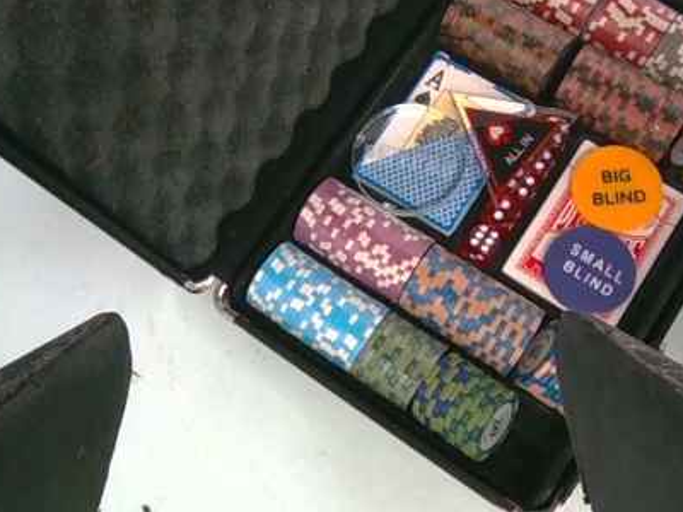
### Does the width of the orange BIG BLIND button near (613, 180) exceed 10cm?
no

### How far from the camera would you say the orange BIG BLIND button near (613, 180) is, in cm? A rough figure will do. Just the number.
40

